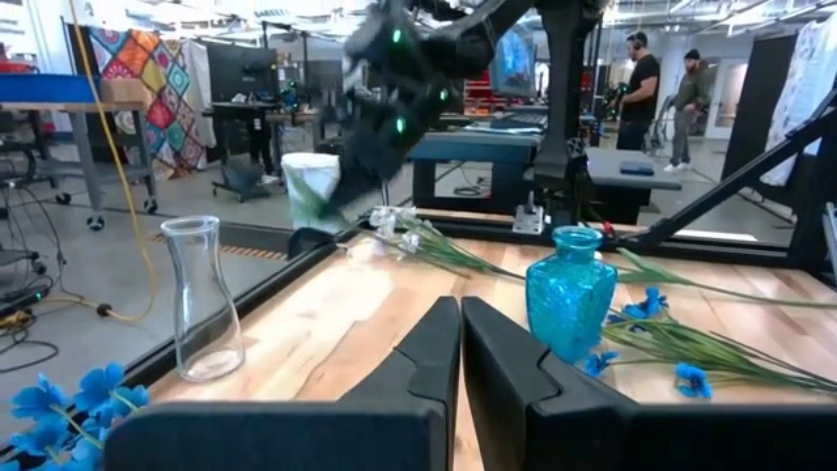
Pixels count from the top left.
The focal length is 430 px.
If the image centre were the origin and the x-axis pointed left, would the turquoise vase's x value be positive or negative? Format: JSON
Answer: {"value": "negative"}
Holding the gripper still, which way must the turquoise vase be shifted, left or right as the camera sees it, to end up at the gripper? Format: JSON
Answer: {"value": "left"}
